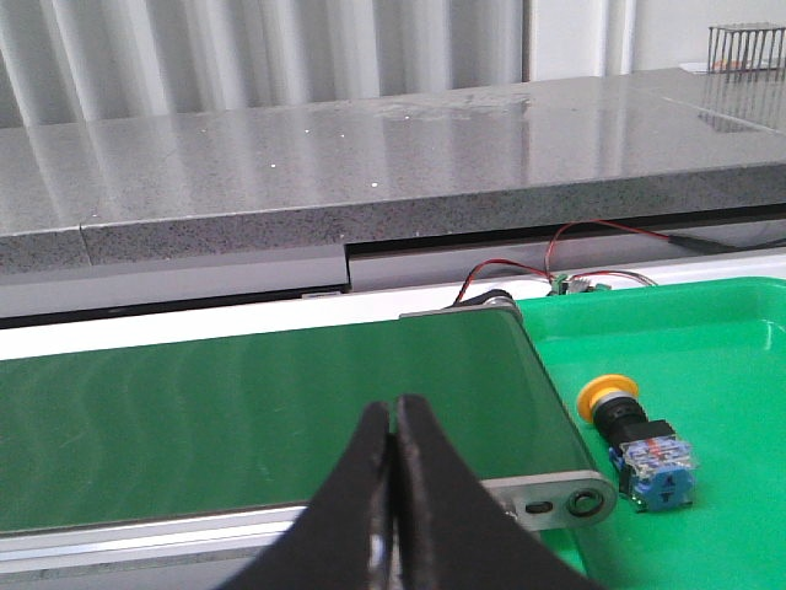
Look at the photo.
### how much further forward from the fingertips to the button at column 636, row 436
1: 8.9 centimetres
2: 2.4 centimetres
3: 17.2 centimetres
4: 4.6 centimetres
3

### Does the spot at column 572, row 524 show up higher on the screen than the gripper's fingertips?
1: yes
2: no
2

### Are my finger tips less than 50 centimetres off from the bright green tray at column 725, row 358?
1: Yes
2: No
1

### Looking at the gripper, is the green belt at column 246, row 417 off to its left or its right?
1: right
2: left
2

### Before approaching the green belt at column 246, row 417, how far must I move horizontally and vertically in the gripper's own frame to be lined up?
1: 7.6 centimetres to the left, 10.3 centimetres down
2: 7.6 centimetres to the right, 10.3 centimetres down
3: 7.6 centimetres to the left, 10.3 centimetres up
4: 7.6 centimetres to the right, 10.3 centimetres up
1

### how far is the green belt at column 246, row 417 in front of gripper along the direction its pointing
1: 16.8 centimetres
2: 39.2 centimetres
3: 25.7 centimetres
1

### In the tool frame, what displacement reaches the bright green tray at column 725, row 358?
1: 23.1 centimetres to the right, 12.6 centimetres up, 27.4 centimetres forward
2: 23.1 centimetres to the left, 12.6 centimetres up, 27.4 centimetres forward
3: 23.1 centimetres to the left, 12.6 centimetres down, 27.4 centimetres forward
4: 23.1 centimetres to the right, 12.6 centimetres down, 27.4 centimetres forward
4

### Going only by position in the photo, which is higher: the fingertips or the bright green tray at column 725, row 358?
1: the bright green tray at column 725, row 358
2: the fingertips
1

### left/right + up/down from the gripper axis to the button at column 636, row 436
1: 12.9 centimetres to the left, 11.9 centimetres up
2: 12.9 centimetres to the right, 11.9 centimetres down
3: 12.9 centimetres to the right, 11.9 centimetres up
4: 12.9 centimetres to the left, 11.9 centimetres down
2

